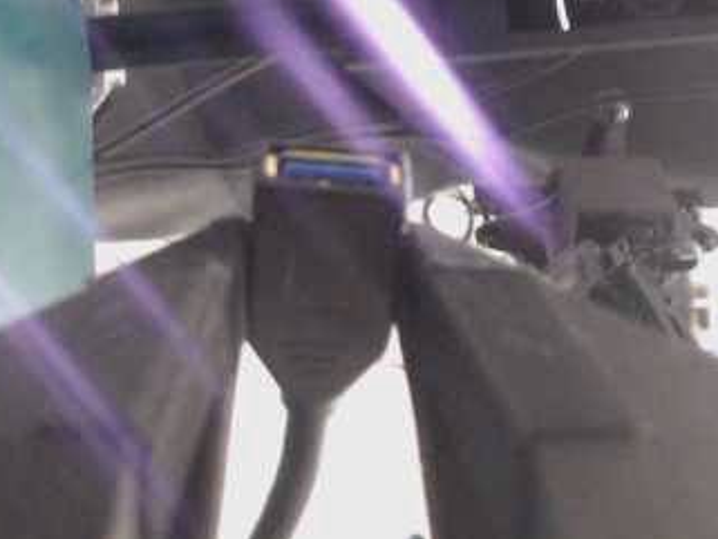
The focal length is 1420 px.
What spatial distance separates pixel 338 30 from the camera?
0.499m

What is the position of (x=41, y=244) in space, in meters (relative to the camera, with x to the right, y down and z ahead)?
(-0.117, -0.009, 0.518)

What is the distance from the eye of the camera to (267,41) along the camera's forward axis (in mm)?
506

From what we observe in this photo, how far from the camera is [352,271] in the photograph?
159 millimetres

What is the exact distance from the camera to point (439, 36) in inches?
19.31

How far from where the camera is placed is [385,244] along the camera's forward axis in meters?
0.157

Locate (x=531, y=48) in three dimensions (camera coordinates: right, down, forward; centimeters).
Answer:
(5.9, -7.5, 48.4)

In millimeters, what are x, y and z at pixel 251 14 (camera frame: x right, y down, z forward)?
(-38, -91, 504)

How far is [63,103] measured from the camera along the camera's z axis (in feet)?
1.742

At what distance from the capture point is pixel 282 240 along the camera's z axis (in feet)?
0.519

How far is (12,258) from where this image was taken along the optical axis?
49.5cm

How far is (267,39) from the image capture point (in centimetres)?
50.5
